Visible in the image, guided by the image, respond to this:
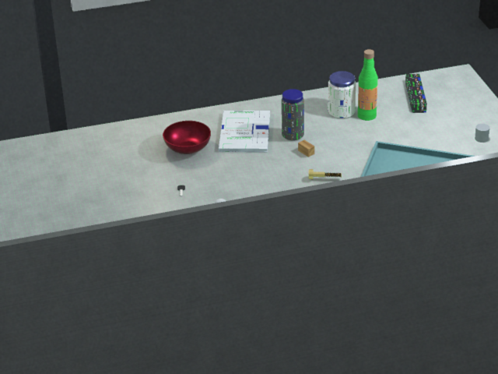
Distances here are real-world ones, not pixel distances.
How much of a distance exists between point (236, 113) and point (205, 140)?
0.236 metres

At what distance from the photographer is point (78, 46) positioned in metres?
6.176

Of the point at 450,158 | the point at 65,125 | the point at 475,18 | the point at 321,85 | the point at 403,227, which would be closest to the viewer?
the point at 403,227

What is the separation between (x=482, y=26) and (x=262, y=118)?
2.604 metres

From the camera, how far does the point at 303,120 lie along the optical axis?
12.651ft

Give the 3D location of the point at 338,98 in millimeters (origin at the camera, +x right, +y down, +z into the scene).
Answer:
(282, -277, 3925)

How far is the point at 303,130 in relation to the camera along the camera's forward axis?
387.0 cm

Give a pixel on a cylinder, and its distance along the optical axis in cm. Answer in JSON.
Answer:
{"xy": [482, 132], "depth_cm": 381.9}

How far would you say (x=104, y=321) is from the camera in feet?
10.356

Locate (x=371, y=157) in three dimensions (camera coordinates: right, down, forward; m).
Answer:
(0.367, -0.087, 3.752)

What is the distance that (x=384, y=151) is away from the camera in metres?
3.808

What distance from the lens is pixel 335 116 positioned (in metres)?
3.967

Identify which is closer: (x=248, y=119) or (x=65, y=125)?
(x=248, y=119)

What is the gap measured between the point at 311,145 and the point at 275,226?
28.24 inches

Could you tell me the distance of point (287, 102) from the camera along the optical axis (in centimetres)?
379.8

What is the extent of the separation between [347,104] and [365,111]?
6.2cm

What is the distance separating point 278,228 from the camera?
3136 millimetres

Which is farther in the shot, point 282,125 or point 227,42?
point 227,42
